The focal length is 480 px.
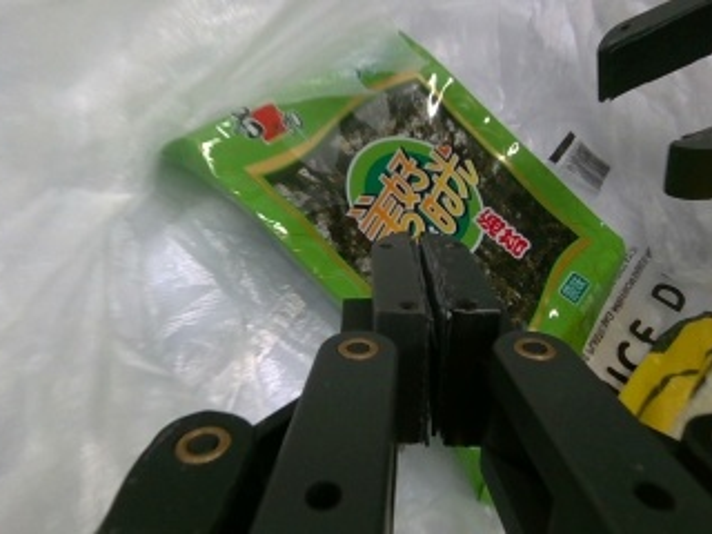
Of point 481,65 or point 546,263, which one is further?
point 481,65

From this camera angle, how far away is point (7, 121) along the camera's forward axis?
0.519 ft

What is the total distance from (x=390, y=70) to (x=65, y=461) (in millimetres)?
162

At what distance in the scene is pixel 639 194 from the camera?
22.3cm

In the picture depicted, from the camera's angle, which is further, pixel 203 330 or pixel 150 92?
pixel 150 92

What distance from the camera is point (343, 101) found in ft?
0.557

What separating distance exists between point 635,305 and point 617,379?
0.034 m

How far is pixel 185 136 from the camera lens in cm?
14.2

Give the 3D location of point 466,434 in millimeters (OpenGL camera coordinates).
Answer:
(18, -28, -79)

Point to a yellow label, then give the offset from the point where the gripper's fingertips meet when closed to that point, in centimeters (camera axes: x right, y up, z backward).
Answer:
(697,357), offset (12.2, -3.3, -7.4)

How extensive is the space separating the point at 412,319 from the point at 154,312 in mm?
98

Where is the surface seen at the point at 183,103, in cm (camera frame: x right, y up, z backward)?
(-6.4, 6.0, -17.9)

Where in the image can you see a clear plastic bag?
(63, 277)

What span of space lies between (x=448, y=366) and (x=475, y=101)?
0.140 meters

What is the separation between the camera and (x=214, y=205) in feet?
0.539

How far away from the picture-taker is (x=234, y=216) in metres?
0.164

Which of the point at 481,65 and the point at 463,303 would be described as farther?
the point at 481,65

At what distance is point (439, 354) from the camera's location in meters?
0.078

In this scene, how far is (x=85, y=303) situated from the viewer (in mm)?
141

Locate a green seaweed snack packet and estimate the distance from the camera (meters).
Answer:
(419, 190), 0.165 meters
